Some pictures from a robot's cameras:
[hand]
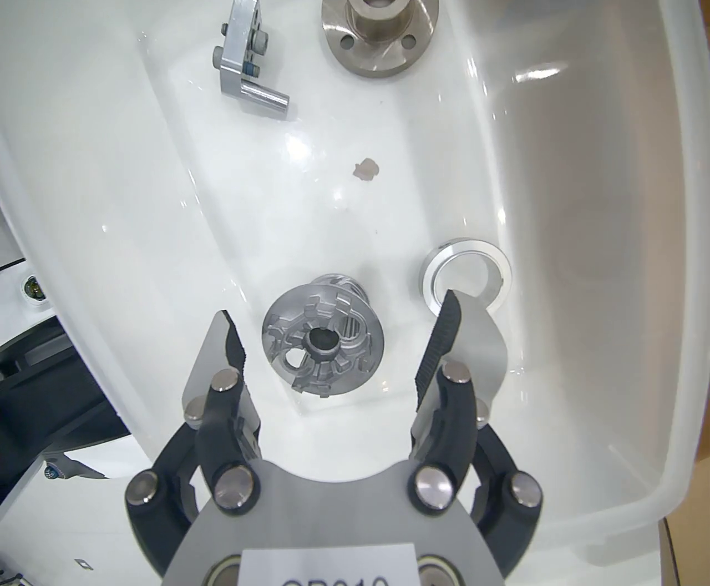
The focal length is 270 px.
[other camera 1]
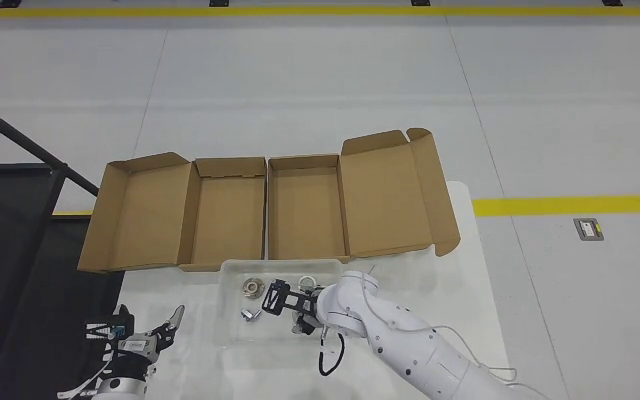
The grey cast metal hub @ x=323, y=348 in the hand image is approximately fifty-eight millimetres in width.
